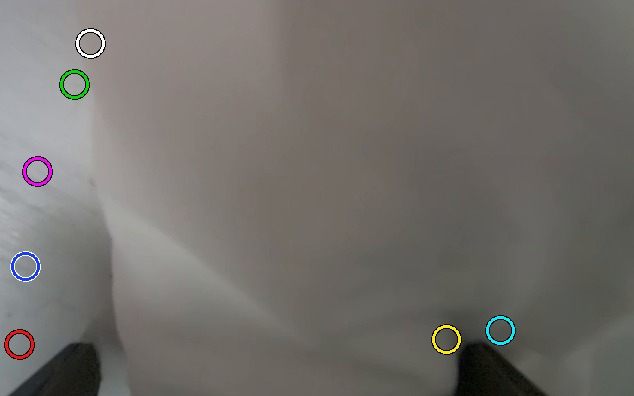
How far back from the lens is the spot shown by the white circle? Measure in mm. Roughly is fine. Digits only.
80
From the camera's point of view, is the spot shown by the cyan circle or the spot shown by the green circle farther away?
spot shown by the cyan circle
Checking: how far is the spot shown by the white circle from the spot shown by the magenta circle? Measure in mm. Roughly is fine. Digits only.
31
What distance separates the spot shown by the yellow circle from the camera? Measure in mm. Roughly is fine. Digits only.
107
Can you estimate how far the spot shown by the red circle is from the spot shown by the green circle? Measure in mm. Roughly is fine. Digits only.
62
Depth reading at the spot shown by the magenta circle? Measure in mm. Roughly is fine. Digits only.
82
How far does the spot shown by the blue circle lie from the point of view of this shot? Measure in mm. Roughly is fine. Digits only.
87
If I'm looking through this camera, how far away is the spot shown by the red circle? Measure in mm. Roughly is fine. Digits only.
92
